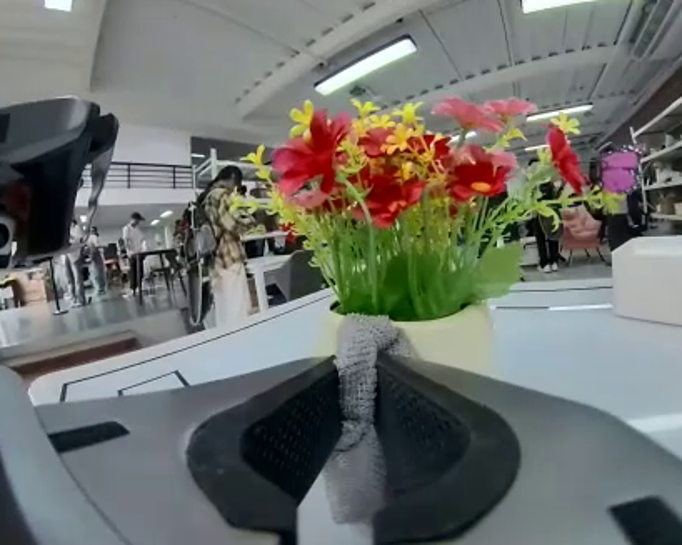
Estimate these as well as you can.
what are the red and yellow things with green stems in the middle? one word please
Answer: flowers
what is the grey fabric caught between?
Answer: the two black gripper fingers
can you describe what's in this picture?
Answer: a gripper holds a piece of grey fabric in front of a potted bunch of colorful flowers on a white table, with people and furniture in a big indoor space behind.
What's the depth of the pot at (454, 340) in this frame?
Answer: 0.12m
